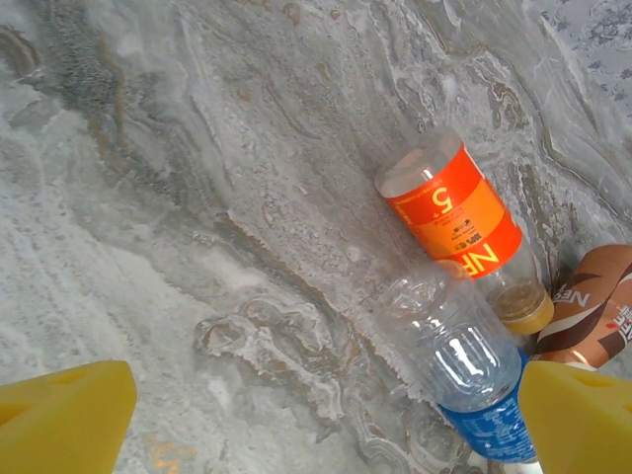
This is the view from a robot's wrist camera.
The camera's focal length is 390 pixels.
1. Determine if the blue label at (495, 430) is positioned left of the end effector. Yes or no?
no
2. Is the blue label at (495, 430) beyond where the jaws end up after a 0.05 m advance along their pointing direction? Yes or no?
yes
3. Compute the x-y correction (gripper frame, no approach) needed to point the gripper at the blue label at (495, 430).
right by 0.099 m / down by 0.124 m
